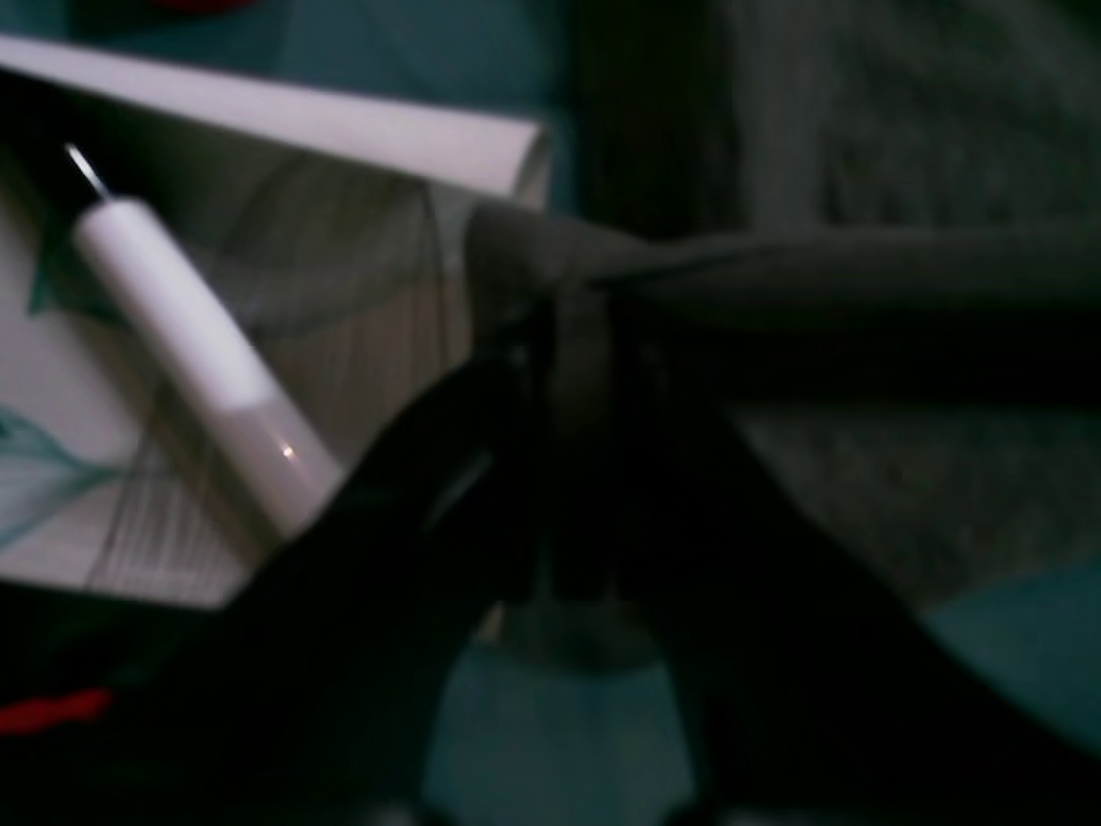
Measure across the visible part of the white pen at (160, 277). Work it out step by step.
Actual size ≈ 1.7 cm
Edge pixels: (119, 307), (187, 258)
Size in pixels = √((187 - 119)² + (307 - 258)²) = 84 px
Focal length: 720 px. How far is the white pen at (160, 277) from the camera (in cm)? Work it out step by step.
Depth = focal length × actual size / size in pixels = 720 × 1.7 / 84 = 14.6 cm
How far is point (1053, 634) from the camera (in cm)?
15.3
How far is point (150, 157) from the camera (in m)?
0.158
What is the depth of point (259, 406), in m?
0.150
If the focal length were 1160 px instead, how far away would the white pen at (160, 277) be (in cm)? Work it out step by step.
Depth = focal length × actual size / size in pixels = 1160 × 1.7 / 84 = 23.5 cm
